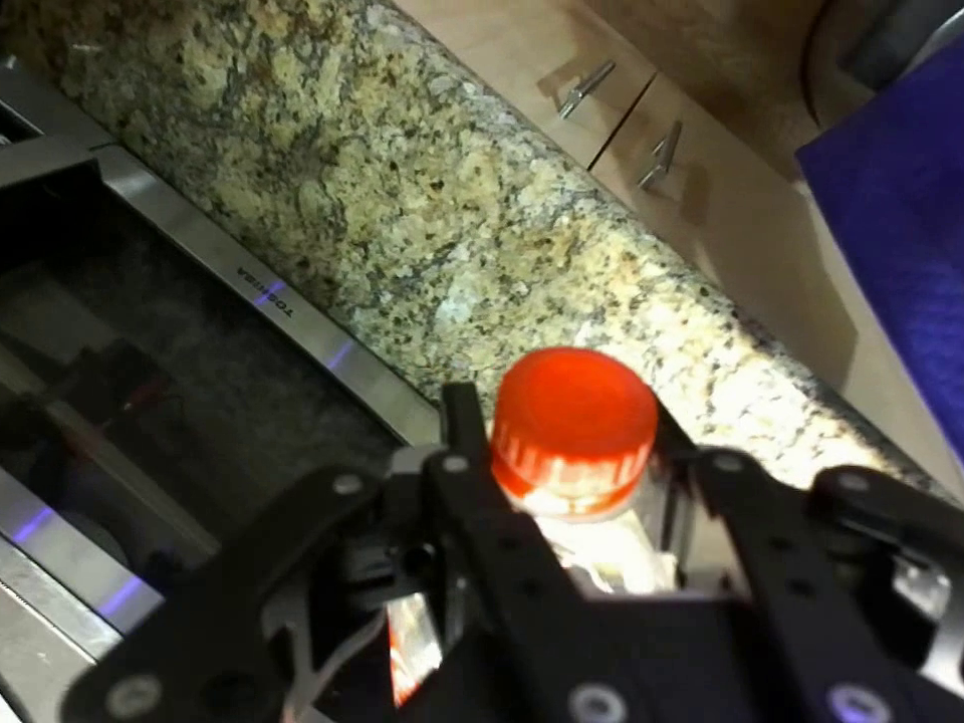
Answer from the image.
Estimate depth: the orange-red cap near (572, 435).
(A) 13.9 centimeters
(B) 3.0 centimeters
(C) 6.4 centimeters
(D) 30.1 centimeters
(A)

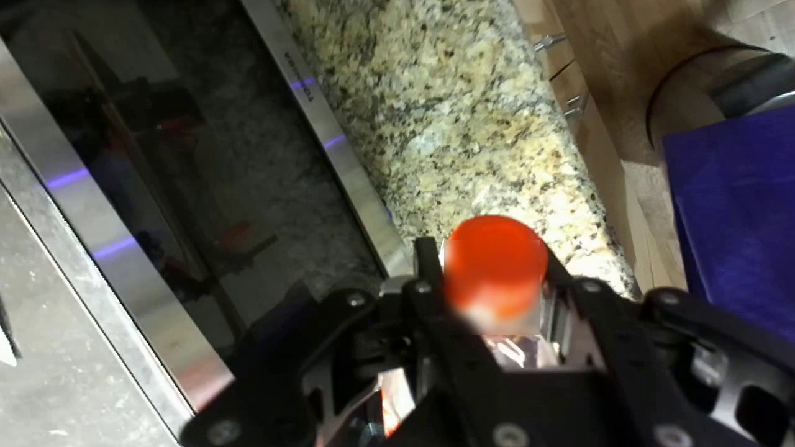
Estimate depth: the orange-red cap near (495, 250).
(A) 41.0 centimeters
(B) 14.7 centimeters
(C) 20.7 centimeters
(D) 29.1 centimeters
(B)

